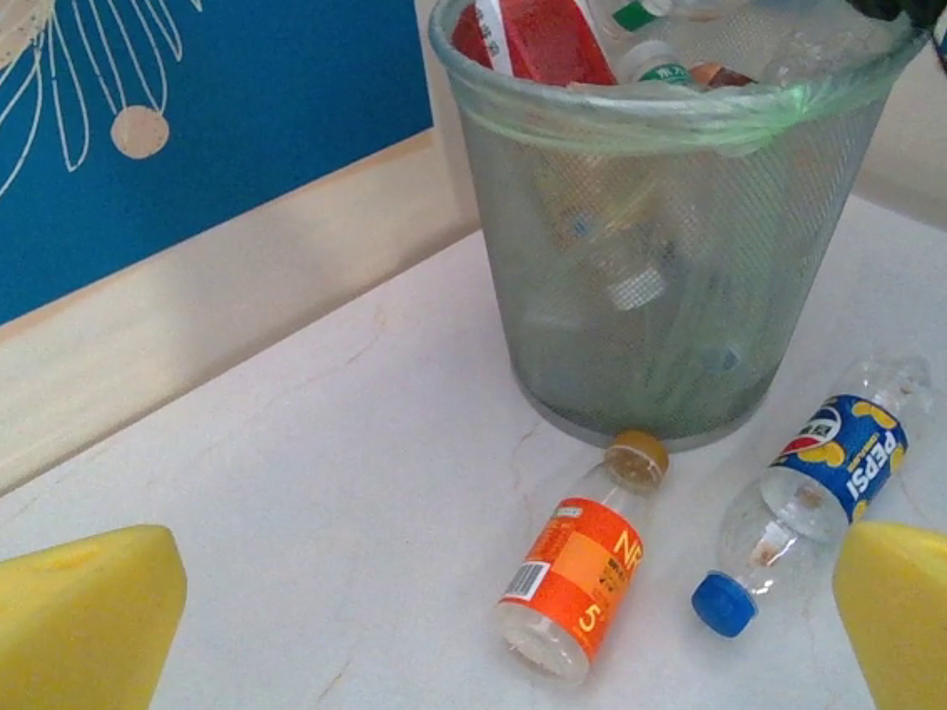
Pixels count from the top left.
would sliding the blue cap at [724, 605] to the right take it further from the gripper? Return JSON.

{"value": true}

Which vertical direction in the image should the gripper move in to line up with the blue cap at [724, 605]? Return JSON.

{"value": "down"}

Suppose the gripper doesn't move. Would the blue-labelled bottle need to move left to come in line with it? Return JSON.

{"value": true}

